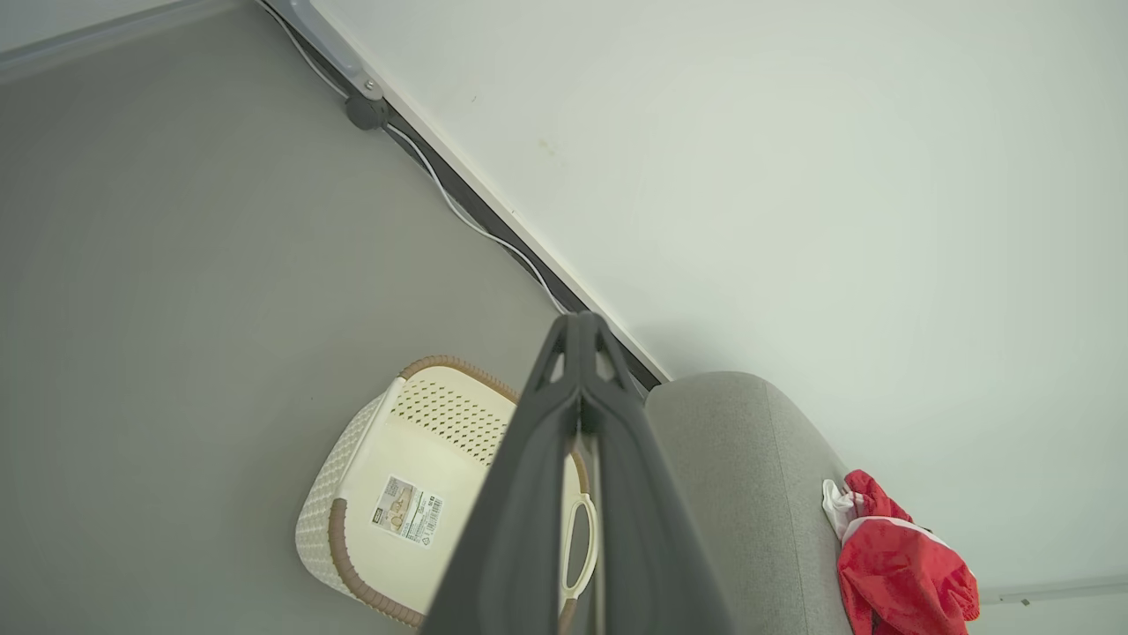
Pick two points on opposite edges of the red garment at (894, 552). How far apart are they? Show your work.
Real size ≈ 13.1 cm
Edges: (841, 552), (954, 552)
Size in pixels = 954 − 841 = 113 px
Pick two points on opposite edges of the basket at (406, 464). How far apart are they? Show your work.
Real size ≈ 19.3 cm
Edges: (349, 595), (454, 358)
Size in pixels = √((454 − 349)² + (595 − 358)²) = 259 px
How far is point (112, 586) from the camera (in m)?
0.277
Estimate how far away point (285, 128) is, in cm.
49.9
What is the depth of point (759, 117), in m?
0.518
